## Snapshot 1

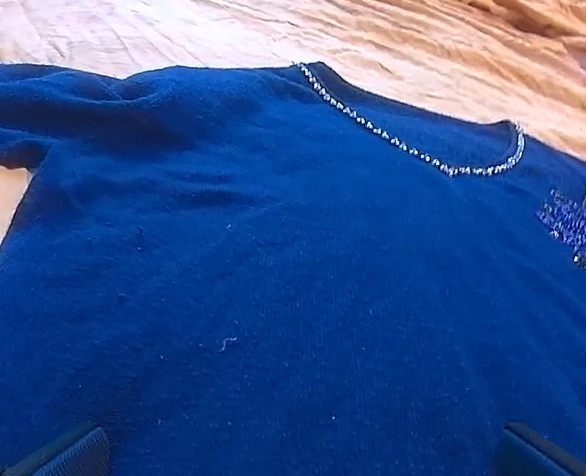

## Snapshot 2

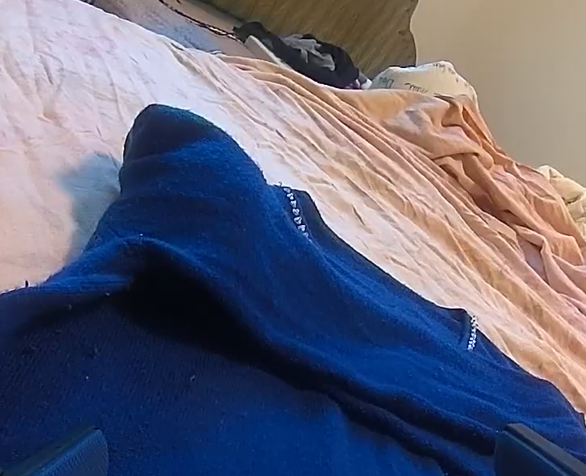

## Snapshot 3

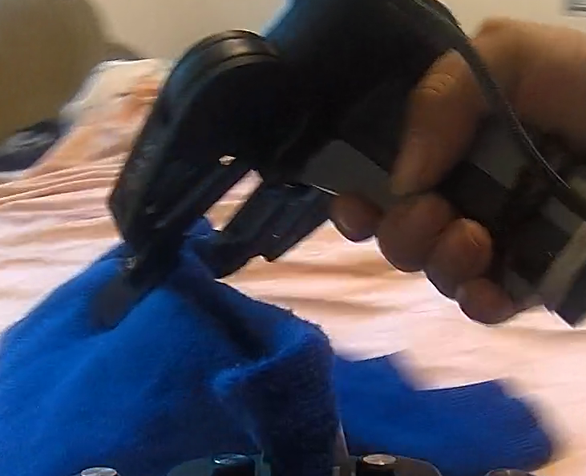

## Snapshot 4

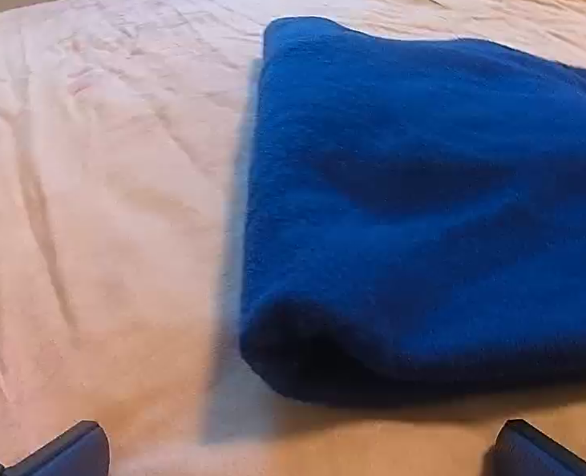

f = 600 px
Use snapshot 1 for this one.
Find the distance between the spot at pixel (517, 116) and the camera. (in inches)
The depth of the spot at pixel (517, 116) is 20.4 in.
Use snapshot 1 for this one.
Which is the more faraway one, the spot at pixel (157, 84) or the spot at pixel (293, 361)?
Between the spot at pixel (157, 84) and the spot at pixel (293, 361), the object deeper in the scene is the spot at pixel (157, 84).
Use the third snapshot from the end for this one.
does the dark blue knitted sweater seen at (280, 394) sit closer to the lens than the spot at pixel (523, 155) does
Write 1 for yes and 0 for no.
1
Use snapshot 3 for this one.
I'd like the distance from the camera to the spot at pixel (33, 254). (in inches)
The spot at pixel (33, 254) lies at roughly 23.1 in from the camera.
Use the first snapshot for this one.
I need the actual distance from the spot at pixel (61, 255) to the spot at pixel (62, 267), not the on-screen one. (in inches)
Taking depth into account, the spot at pixel (61, 255) and the spot at pixel (62, 267) are 0.3 in apart.
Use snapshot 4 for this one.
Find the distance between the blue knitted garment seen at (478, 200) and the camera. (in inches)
The blue knitted garment seen at (478, 200) appears at a camera distance of 7.7 in.
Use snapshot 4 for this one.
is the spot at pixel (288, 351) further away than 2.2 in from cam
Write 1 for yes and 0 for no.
1
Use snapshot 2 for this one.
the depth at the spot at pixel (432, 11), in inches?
The spot at pixel (432, 11) lies at roughly 93.0 in from the camera.
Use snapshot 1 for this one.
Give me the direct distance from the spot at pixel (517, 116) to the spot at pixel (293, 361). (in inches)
The direct distance between the spot at pixel (517, 116) and the spot at pixel (293, 361) works out to 16.6 in.
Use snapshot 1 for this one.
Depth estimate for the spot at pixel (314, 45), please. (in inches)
The range from the camera to the spot at pixel (314, 45) is 21.5 in.
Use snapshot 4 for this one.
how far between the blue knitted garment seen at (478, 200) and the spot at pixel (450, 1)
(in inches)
The vector from the blue knitted garment seen at (478, 200) to the spot at pixel (450, 1) has a length of 16.8 in.
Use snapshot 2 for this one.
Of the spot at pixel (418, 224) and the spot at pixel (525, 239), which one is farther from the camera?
Checking the spot at pixel (525, 239) against the spot at pixel (418, 224), the farther from the camera turns out to be the spot at pixel (525, 239).
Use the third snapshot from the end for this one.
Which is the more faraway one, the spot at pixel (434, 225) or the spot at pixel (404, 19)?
Measured from the camera, the farther of the spot at pixel (434, 225) and the spot at pixel (404, 19) is the spot at pixel (404, 19).
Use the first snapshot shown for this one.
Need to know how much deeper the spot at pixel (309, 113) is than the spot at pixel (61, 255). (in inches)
Measured from the camera, the spot at pixel (309, 113) sits behind the spot at pixel (61, 255) by 6.8 in.
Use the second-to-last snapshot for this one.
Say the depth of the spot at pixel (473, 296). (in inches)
The depth at the spot at pixel (473, 296) is 8.2 in.
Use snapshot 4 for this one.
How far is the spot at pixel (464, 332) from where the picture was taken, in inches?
From the lens, the spot at pixel (464, 332) is about 5.9 in away.
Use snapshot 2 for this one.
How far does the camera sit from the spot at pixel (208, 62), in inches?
Looking through the camera, the spot at pixel (208, 62) is about 26.3 in away.
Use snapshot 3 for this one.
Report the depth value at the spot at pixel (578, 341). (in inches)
The spot at pixel (578, 341) has a depth from the camera of 13.9 in.
